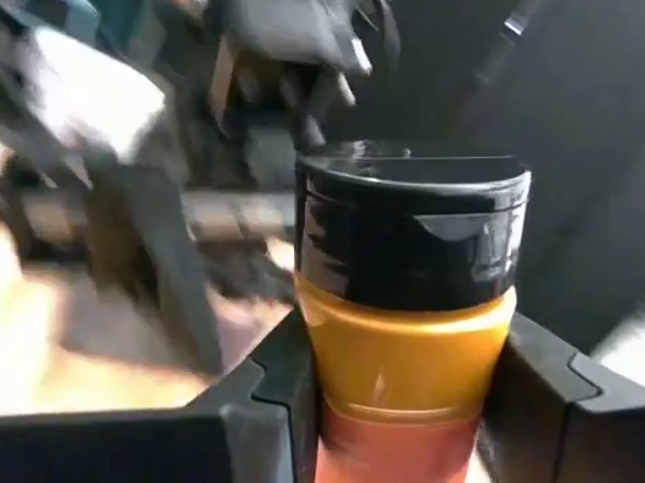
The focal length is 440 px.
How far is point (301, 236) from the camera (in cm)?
7.9
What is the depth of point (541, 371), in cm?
6.8
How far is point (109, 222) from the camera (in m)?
0.157
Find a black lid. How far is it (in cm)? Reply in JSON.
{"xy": [409, 207], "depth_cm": 6.7}
